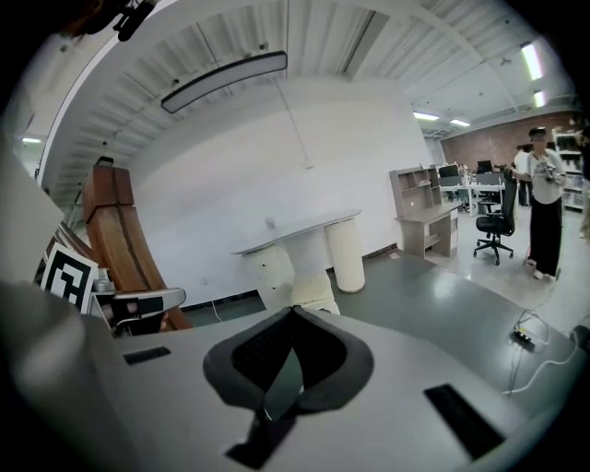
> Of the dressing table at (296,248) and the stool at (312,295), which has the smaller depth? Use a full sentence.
Looking at the dressing table at (296,248) and the stool at (312,295), the camera sits closer to the stool.
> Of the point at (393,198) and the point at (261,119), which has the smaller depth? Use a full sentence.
Looking at the point at (393,198) and the point at (261,119), the camera sits closer to the point at (261,119).
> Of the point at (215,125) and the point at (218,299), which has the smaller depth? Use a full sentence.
Looking at the point at (215,125) and the point at (218,299), the camera sits closer to the point at (215,125).
